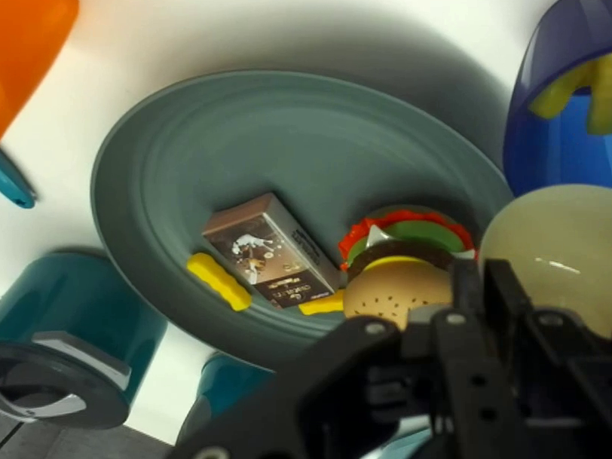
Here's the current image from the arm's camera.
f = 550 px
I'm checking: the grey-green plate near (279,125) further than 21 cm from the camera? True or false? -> true
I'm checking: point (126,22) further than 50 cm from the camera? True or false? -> false
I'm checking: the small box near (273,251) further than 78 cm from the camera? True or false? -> false
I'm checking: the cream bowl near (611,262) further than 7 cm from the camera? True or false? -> true
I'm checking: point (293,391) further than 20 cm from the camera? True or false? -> false
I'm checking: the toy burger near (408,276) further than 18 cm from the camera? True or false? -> true
